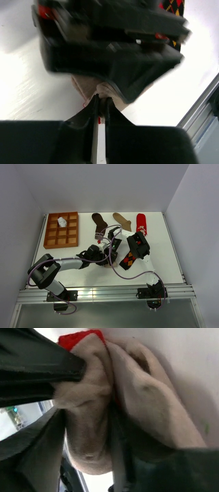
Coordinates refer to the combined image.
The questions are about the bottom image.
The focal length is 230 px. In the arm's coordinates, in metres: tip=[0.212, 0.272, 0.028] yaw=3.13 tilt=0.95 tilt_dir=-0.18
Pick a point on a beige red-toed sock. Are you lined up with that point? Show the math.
Beige red-toed sock: at (91, 416)
Where the gripper would land if it went straight down: (111, 394)
Gap right in the image ≈ 0.019 m (as if seen from straight overhead; perspective puts the point's pixel left of the landing spot)
Gap up in the image ≈ 0.017 m (as if seen from straight overhead; perspective puts the point's pixel below the landing spot)
Image right, in the arm's axes = (cos(yaw), sin(yaw)) = (cos(3.13), sin(3.13)) = (-1.000, 0.012)
Image up, in the arm's axes = (-sin(yaw), cos(yaw)) = (-0.012, -1.000)
Move = gap right * image right + gap up * image up = 0.019 * (-1.000, 0.012) + 0.017 * (-0.012, -1.000) = (-0.019, -0.017) m
Target = tip + move = (0.212, 0.272) + (-0.019, -0.017) = (0.193, 0.255) m
Length of the move = sqrt((-0.019)^2 + (-0.017)^2) = 0.025 m
Lined up (within 0.02 m)? 0.025 >= 0.02, so no
